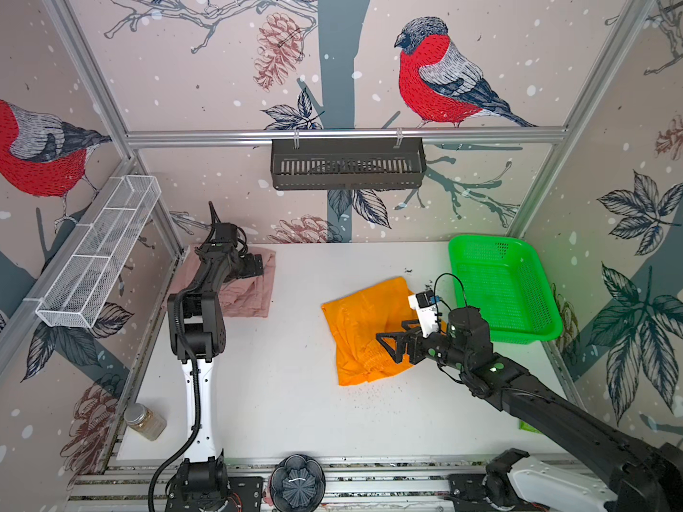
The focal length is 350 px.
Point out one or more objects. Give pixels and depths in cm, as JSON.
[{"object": "black hanging wire basket", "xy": [307, 166], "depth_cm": 107.6}, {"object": "black round fan", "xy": [298, 482], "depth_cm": 75.2}, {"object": "horizontal aluminium frame bar", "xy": [136, 137], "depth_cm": 92.9}]
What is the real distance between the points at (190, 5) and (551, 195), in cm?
106.7
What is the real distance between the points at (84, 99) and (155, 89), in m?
0.16
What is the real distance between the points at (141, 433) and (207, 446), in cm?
22.7
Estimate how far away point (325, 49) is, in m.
0.82
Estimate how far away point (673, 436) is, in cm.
66.8
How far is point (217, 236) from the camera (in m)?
0.91
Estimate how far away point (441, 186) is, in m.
1.10
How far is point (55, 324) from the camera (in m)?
0.66
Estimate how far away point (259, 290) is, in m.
1.08
